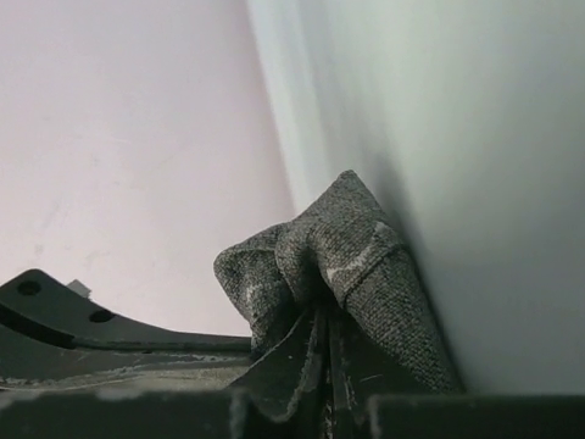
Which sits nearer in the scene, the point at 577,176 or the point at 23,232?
the point at 577,176

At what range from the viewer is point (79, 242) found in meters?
0.622

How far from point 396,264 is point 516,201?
0.050 meters

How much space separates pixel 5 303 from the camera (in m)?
0.175

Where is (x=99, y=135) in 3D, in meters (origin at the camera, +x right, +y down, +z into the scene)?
(-0.225, -0.097, 0.585)

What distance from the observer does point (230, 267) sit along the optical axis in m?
0.151

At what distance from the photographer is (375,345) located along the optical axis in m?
0.100

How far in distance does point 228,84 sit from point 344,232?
1.599ft

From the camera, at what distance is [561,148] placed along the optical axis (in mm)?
61

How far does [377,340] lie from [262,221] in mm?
528

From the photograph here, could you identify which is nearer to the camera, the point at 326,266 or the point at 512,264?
the point at 512,264

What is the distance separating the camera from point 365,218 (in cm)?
13.0

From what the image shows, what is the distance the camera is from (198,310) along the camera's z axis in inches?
26.37

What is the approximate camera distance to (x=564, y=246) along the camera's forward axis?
0.211 feet

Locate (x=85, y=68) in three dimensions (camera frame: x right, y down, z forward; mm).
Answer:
(-229, -167, 561)

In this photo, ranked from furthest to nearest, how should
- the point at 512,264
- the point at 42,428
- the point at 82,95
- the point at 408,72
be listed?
the point at 82,95
the point at 408,72
the point at 512,264
the point at 42,428

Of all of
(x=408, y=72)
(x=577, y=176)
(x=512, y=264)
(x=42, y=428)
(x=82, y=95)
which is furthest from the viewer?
(x=82, y=95)

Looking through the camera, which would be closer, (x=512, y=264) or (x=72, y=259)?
(x=512, y=264)

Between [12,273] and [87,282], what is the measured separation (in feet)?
0.288

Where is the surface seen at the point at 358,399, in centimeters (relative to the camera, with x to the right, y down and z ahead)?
(1.0, 2.7, 7.0)

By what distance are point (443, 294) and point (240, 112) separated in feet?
1.654

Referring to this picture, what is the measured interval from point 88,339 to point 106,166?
0.470 metres

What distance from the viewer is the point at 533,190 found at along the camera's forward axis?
70 mm
